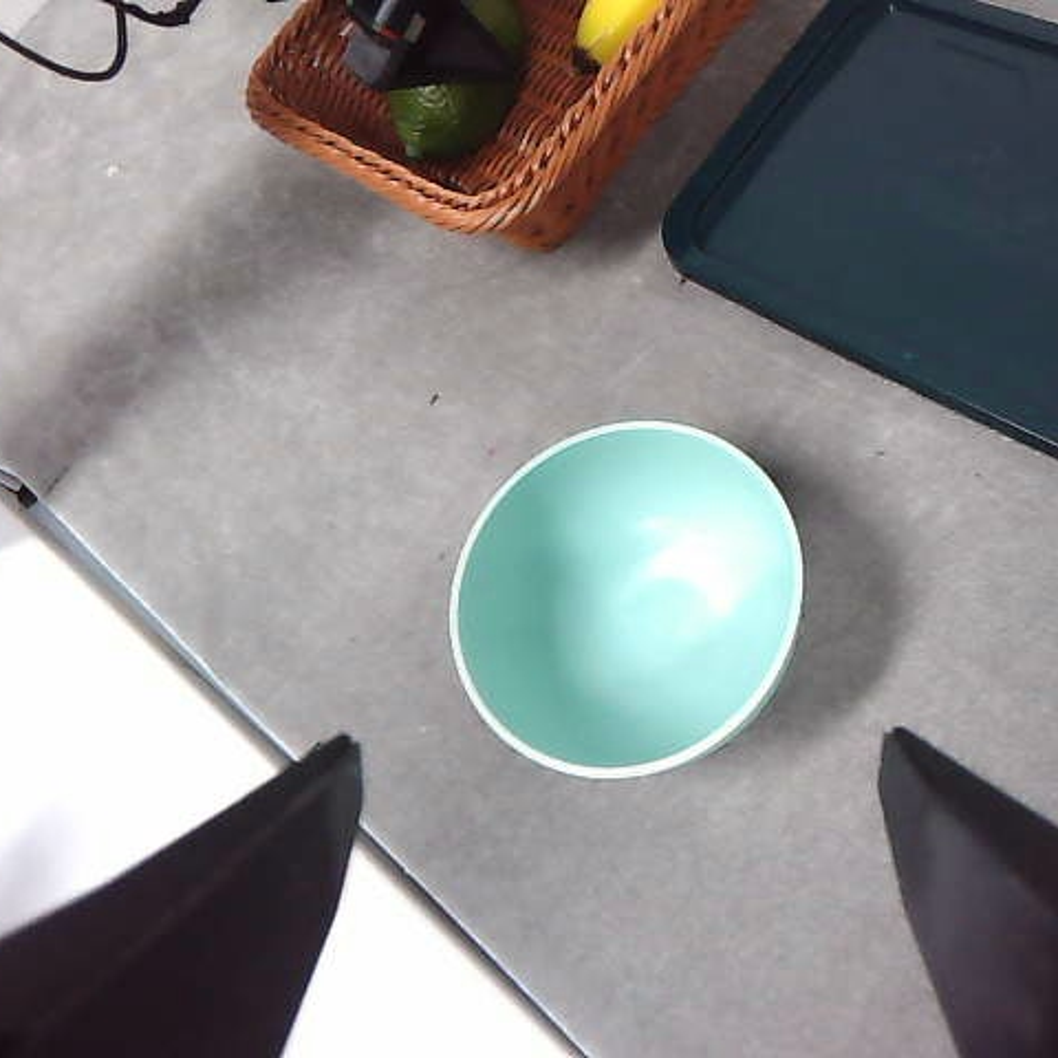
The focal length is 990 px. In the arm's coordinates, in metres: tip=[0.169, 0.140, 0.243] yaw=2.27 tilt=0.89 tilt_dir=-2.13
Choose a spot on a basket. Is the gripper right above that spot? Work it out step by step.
Basket: at (536, 177)
Going straight down, the gripper lands at: (872, 922)
Offset right in the picture ≈ -0.090 m
Offset up in the picture ≈ 0.266 m
Picture right, in the arm's axes = (cos(yaw), sin(yaw)) = (cos(2.27), sin(2.27)) = (-0.644, 0.765)
Picture up, in the arm's axes = (-sin(yaw), cos(yaw)) = (-0.765, -0.644)
Move = offset right · picture right + offset up · picture up = -0.090 · (-0.644, 0.765) + 0.266 · (-0.765, -0.644) = (-0.146, -0.240) m
Goal = tip + move = (0.169, 0.140) + (-0.146, -0.240) = (0.023, -0.100) m
Length of the move = √((-0.146)² + (-0.240)²) = 0.281 m
Lined up (within 0.02 m)? 0.281 ≥ 0.02, so no
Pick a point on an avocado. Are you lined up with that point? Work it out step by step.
Avocado: at (439, 115)
Going straight down, the gripper lands at: (872, 922)
Offset right in the picture ≈ -0.147 m
Offset up in the picture ≈ 0.335 m
Picture right, in the arm's axes = (cos(yaw), sin(yaw)) = (cos(2.27), sin(2.27)) = (-0.644, 0.765)
Picture up, in the arm's axes = (-sin(yaw), cos(yaw)) = (-0.765, -0.644)
Move = offset right · picture right + offset up · picture up = -0.147 · (-0.644, 0.765) + 0.335 · (-0.765, -0.644) = (-0.162, -0.328) m
Goal = tip + move = (0.169, 0.140) + (-0.162, -0.328) = (0.007, -0.188) m
Length of the move = √((-0.162)² + (-0.328)²) = 0.366 m
Lined up (within 0.02 m)? 0.366 ≥ 0.02, so no
